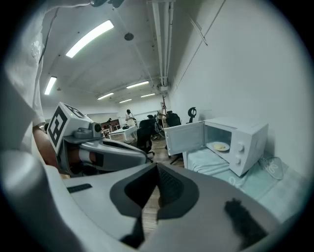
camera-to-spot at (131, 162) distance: 4.0 in
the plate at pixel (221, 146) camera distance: 17.8 in
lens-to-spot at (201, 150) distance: 23.2 in
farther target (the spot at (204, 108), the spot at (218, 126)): the spot at (204, 108)
